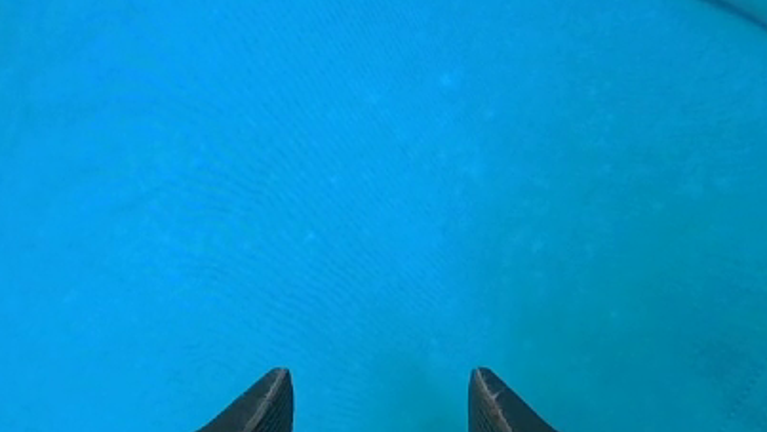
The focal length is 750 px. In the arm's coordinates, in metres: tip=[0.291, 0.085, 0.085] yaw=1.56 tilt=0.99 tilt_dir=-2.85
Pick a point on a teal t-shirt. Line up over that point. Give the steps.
Teal t-shirt: pixel (602, 115)
Where the gripper would land: (484, 369)
Offset right in the picture ≈ 0.033 m
Offset up in the picture ≈ 0.069 m
Picture right, in the arm's axes = (cos(yaw), sin(yaw)) = (cos(1.56), sin(1.56)) = (0.011, 1.000)
Picture up, in the arm's axes = (-sin(yaw), cos(yaw)) = (-1.000, 0.011)
Move = offset right × picture right + offset up × picture up = 0.033 × (0.011, 1.000) + 0.069 × (-1.000, 0.011) = (-0.069, 0.034) m
New position = tip + move = (0.291, 0.085) + (-0.069, 0.034) = (0.222, 0.119) m
Length of the move = √((-0.069)² + 0.034²) = 0.077 m
Lined up before the move (within 0.02 m)? 0.077 ≥ 0.02, so no
